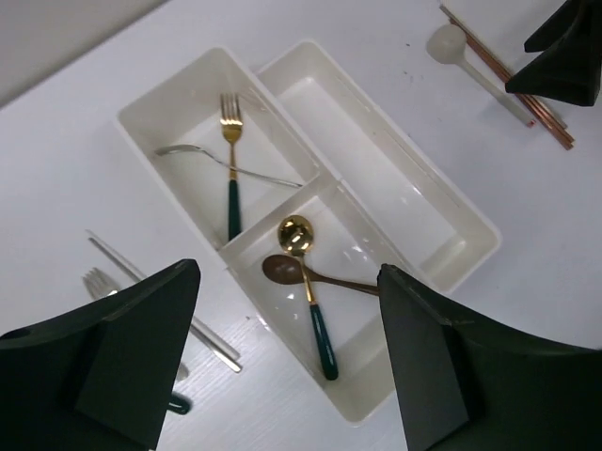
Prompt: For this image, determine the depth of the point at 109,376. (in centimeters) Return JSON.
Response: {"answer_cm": 8.3}

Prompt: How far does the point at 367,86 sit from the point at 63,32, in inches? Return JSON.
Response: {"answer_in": 14.9}

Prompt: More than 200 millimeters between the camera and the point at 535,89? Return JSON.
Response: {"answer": true}

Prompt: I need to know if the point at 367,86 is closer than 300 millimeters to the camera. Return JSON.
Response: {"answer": false}

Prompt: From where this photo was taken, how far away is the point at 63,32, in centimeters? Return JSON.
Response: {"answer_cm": 44.1}

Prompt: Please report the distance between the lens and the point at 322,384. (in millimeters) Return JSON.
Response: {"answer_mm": 348}

